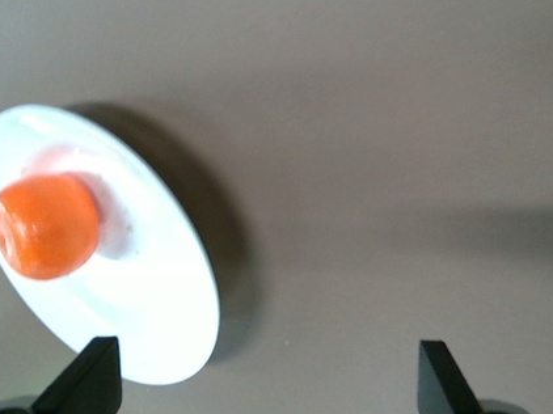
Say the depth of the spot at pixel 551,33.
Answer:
19.1 centimetres
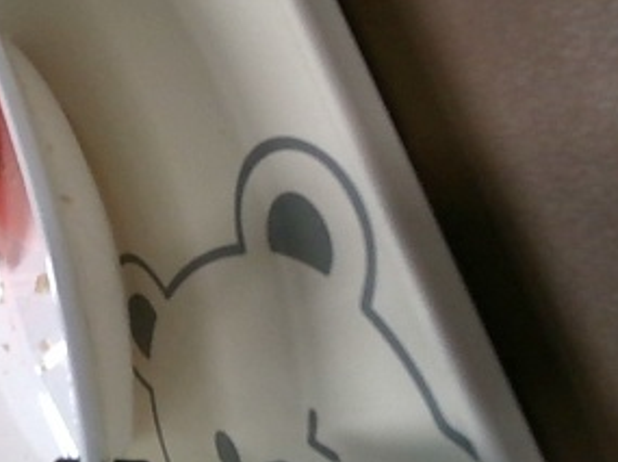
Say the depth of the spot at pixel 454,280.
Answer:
12.0 centimetres
